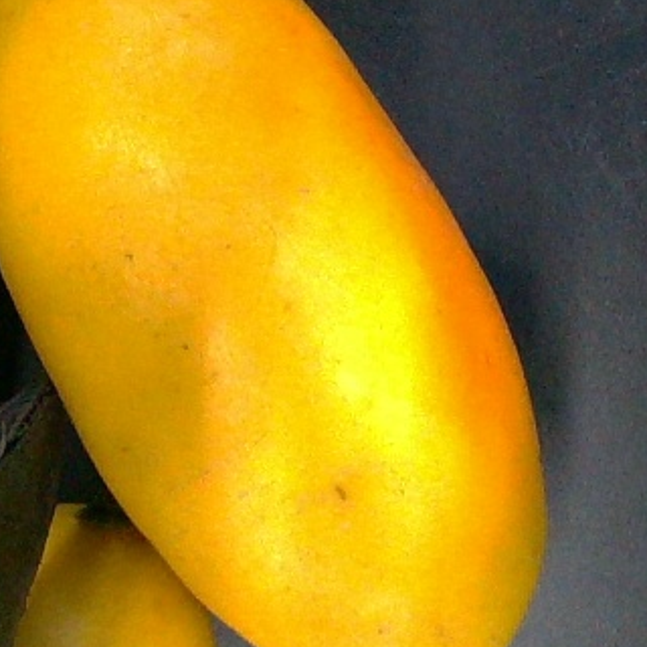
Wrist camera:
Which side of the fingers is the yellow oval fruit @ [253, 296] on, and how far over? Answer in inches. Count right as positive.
-0.6

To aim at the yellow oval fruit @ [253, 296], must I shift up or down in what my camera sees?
up

